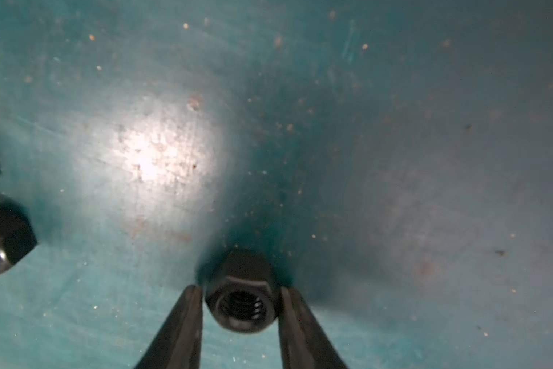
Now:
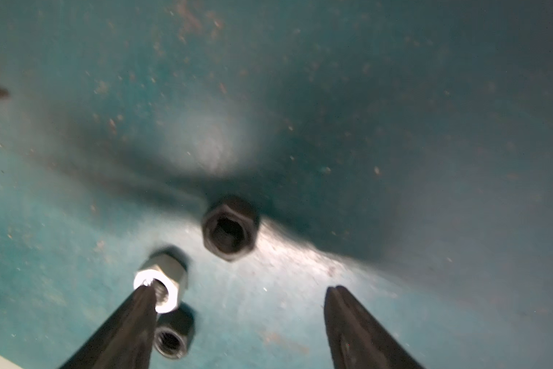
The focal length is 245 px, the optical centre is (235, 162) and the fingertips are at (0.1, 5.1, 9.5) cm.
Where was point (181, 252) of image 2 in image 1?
out of view
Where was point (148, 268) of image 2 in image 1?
out of view
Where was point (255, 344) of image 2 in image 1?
[119, 242]
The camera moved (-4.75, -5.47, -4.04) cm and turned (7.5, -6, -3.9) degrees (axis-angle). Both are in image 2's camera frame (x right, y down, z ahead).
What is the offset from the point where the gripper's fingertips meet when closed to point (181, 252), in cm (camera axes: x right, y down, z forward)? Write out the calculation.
In image 1: out of view, so can't triangulate
Estimated depth ~ 12.9 cm
Right of the camera ~ -2.8 cm
Down from the camera ~ 4.5 cm
Offset = (right, down, depth) - fingertips = (-2.8, 4.5, 12.9) - (0.1, 5.1, 9.5) = (-2.9, -0.6, 3.4) cm
Is that point where the fingertips would close? no
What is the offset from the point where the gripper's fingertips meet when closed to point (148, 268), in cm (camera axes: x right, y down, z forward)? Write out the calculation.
In image 1: out of view, so can't triangulate
Estimated depth ~ 12.5 cm
Right of the camera ~ -4.5 cm
Down from the camera ~ 5.1 cm
Offset = (right, down, depth) - fingertips = (-4.5, 5.1, 12.5) - (0.1, 5.1, 9.5) = (-4.6, 0.0, 3.0) cm
Is that point where the fingertips would close? no
